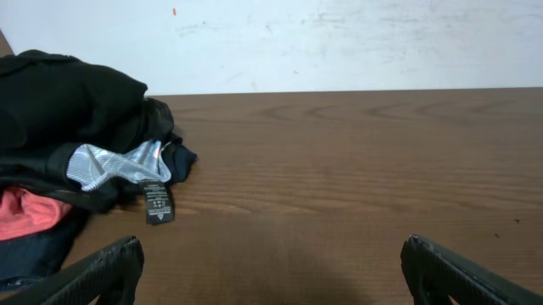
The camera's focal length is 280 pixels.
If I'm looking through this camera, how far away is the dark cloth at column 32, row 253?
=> 9.8 in
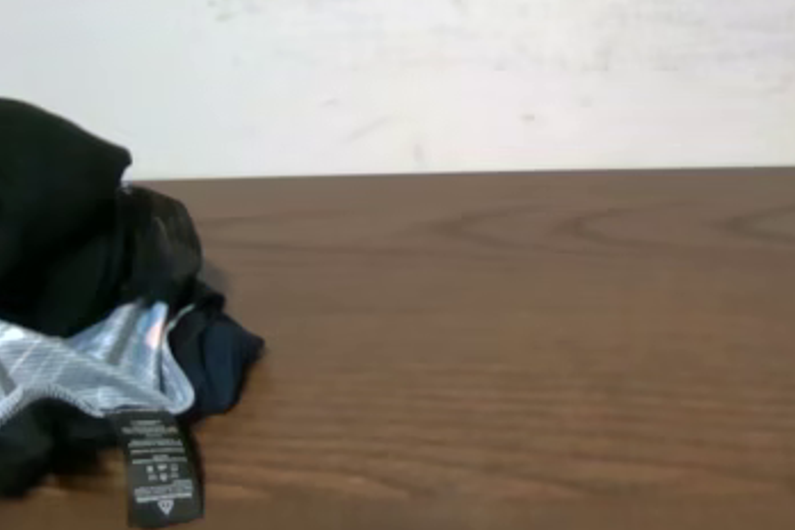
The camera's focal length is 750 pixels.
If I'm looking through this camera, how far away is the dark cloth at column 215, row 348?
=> 14.3 in
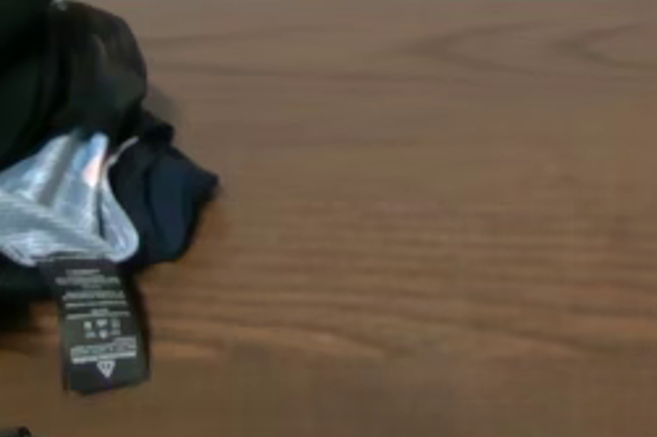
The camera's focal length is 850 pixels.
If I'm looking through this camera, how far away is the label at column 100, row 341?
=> 11.8 in
